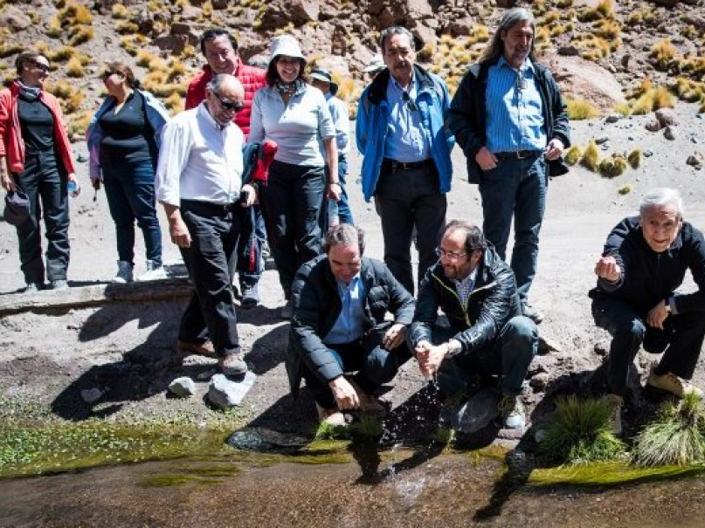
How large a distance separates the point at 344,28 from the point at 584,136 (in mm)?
12951

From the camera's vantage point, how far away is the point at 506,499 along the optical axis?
12.7 feet

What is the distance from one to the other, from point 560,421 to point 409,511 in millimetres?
1096

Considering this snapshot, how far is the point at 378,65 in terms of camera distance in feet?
28.2

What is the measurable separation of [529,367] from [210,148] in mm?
2471

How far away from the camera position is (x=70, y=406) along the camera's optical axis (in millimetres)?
5711

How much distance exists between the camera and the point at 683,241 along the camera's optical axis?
4.36 m

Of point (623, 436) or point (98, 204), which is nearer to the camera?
point (623, 436)

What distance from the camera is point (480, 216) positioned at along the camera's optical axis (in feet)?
42.3

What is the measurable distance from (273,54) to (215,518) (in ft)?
9.70

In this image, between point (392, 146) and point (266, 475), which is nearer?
point (266, 475)

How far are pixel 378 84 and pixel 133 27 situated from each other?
24.3m

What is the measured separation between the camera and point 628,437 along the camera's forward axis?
4413mm

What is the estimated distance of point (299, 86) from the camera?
5387 mm

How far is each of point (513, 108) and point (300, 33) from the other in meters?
22.6

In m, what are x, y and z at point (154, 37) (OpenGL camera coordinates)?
(-6.71, 7.66, -27.21)

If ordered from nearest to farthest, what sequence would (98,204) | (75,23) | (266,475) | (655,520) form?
(655,520) < (266,475) < (98,204) < (75,23)

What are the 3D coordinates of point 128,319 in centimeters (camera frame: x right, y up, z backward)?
(-177, -44, -638)

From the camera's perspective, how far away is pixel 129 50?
26.3 meters

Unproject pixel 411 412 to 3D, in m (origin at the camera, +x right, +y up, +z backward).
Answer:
(0.37, -0.93, -5.03)

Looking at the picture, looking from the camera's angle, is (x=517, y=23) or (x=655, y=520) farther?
(x=517, y=23)

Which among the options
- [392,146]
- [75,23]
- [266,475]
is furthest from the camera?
[75,23]

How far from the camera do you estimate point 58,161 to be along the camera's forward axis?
22.3 feet
